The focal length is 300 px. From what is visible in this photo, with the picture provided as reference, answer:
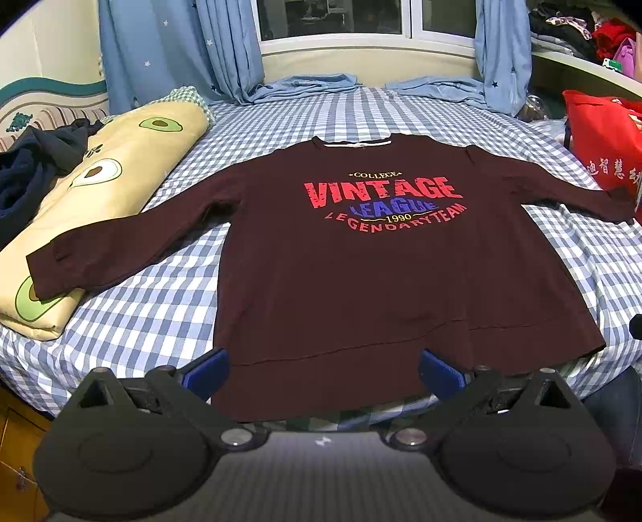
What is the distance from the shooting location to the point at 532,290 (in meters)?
0.317

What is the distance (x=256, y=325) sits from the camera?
304 millimetres

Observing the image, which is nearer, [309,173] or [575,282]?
[575,282]

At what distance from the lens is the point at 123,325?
33.1 centimetres

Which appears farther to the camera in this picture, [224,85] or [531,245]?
[224,85]

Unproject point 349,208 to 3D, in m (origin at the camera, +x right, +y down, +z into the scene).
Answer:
(0.041, -0.113, 0.469)

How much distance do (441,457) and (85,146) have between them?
3.368 feet

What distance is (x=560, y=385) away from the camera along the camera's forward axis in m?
0.069

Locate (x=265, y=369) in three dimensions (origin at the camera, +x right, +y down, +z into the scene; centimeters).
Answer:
(-5.7, 8.8, 27.4)

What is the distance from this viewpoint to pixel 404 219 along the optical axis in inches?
17.37

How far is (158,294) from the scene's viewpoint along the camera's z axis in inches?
14.59

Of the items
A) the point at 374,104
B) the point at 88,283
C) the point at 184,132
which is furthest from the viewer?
the point at 374,104

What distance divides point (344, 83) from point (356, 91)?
93 mm

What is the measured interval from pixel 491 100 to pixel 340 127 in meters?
0.792

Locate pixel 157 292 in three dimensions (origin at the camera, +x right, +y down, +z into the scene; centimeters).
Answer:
(-23.5, 2.0, 37.4)

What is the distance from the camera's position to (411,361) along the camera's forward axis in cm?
27.4

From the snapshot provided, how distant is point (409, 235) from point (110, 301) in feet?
1.502

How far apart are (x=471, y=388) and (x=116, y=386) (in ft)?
0.356

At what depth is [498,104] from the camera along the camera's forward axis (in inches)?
38.29

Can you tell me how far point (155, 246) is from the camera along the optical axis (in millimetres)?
431

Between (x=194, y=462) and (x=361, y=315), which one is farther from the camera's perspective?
(x=361, y=315)

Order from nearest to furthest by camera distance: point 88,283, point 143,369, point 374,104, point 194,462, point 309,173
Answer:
point 194,462, point 143,369, point 88,283, point 309,173, point 374,104

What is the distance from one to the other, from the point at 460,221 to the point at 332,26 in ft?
4.652
